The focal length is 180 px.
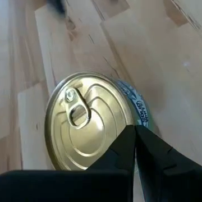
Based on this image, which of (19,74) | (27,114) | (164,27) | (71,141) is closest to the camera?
(71,141)

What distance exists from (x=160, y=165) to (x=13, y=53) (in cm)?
28.1

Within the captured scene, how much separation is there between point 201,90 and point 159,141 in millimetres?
100

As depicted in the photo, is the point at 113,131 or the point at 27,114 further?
the point at 27,114

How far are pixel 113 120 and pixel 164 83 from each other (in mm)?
76

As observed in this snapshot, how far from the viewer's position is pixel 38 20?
0.289m

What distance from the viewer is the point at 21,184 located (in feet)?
0.121

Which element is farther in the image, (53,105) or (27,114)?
(27,114)

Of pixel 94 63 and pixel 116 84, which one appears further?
pixel 94 63

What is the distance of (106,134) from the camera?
12.7cm

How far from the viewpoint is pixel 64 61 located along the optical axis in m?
0.233

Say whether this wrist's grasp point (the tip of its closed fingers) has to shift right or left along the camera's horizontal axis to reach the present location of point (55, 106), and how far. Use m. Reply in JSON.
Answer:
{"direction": "left", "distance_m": 0.058}

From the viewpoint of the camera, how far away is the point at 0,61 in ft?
0.931

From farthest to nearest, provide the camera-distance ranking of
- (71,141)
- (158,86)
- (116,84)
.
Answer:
(158,86) → (71,141) → (116,84)

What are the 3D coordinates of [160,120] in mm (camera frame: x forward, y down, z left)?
(157, 17, -53)

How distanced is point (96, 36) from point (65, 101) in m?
0.117

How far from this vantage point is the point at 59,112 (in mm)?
149

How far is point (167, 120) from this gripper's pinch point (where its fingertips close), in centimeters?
6.0

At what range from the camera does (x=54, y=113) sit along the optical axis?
152 mm

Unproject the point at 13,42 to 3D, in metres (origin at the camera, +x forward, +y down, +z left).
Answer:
(0.291, -0.089, 0.132)

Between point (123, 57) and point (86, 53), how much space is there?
5.0cm

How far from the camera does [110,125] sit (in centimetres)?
12.4

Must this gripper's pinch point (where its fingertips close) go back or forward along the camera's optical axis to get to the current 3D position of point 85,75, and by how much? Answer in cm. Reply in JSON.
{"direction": "forward", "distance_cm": 2.7}

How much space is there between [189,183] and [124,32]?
0.201 meters

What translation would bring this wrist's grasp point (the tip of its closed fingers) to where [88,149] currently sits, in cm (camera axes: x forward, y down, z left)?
(2.8, 1.6, 3.0)

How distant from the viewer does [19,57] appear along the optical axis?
270 mm

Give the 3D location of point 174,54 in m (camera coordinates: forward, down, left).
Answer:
(0.177, -0.047, -0.074)
